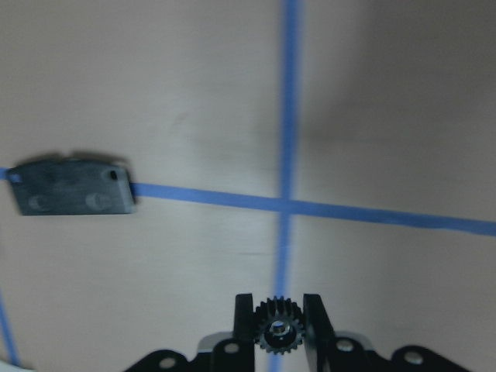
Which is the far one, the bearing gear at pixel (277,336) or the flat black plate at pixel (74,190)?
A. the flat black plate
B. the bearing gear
A.
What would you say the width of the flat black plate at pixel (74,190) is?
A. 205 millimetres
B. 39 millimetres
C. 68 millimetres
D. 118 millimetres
B.
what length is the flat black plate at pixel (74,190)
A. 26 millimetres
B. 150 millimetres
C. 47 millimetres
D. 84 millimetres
D.
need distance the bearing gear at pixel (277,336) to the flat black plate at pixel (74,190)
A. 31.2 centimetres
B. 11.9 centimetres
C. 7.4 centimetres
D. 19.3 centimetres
D.
